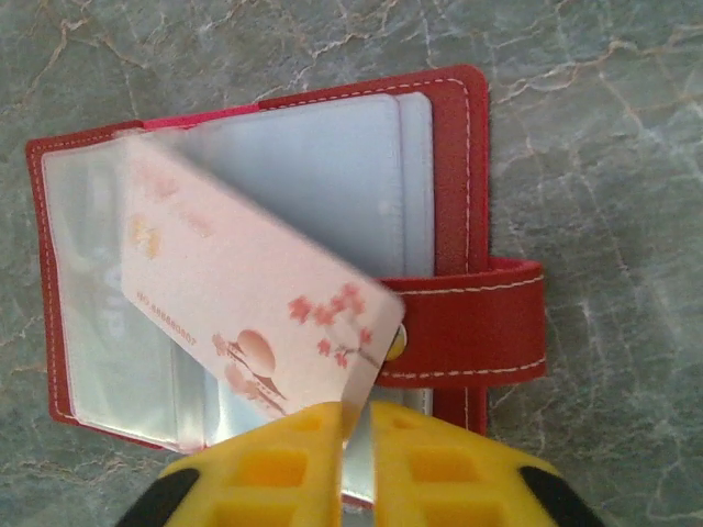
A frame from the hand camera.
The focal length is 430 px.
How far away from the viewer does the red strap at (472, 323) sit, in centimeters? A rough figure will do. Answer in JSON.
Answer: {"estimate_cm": 8}
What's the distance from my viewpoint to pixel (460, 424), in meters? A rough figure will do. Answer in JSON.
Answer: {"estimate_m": 0.10}
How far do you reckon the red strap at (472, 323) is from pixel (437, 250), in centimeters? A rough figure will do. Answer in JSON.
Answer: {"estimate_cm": 2}
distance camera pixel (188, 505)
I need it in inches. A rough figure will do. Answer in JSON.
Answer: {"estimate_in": 2}
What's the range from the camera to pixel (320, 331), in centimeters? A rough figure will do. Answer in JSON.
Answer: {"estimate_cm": 9}
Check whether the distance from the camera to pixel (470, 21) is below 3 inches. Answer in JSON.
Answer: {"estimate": false}
